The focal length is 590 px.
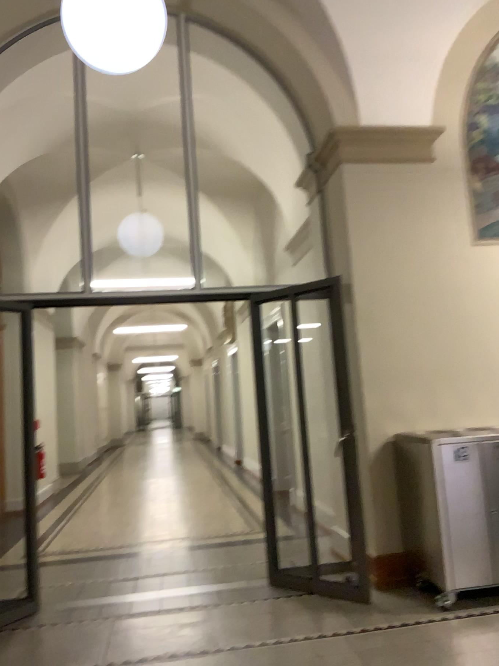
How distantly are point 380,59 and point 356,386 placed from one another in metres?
2.49

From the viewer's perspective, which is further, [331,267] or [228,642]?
[331,267]

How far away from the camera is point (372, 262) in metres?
4.36

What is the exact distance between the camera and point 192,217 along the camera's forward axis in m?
4.05

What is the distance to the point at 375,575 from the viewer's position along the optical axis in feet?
13.1

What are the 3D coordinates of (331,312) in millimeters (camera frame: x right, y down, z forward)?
(585, -150, 4226)

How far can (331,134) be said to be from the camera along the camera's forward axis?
4528 mm

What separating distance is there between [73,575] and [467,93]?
5.01 metres

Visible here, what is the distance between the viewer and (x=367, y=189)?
175 inches

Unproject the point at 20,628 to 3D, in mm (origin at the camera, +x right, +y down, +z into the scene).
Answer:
(-1430, 1842, 3705)

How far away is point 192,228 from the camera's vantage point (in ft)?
13.3

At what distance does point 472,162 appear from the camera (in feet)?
15.2

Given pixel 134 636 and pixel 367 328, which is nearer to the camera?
pixel 134 636

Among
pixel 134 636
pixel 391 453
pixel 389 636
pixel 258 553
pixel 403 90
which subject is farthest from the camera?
pixel 258 553

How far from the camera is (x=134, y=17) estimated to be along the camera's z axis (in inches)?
107

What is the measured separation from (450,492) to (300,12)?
355 cm

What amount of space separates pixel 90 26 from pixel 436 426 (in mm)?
3342

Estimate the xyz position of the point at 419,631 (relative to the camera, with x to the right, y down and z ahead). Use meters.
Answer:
(0.93, 1.64, 3.25)

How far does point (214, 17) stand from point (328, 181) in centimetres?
160

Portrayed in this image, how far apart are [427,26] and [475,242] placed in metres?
1.69

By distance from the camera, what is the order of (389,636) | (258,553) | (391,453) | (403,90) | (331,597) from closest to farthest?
(389,636), (331,597), (391,453), (403,90), (258,553)

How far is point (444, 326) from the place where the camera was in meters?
4.39
